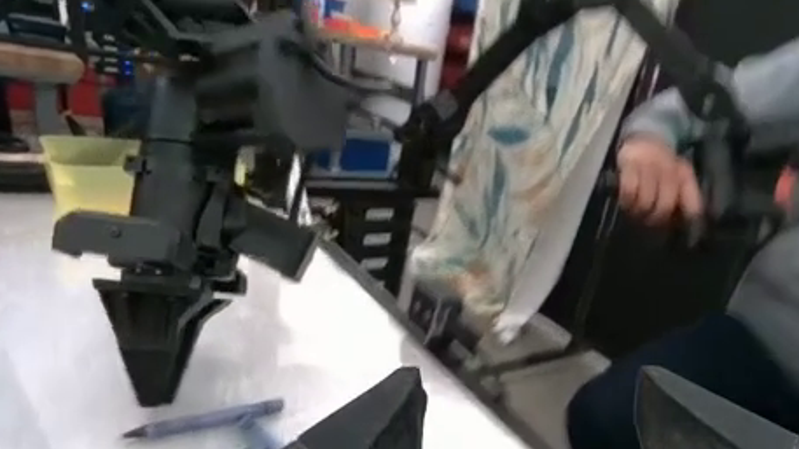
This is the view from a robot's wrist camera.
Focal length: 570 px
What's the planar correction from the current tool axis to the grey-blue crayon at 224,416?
167 millimeters to the left; 133 millimeters down

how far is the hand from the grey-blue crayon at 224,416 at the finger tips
roughly 297 millimeters

